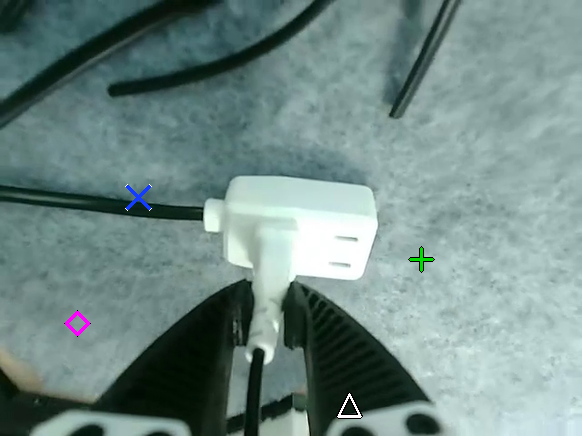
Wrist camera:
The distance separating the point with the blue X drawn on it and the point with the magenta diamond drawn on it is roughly 0.06 m.
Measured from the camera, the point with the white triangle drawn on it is 0.08 m away.
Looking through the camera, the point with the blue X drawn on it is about 0.12 m away.
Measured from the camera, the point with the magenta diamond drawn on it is 0.15 m away.
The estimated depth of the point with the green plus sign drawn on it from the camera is 0.14 m.
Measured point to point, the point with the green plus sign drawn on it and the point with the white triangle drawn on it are 0.07 m apart.
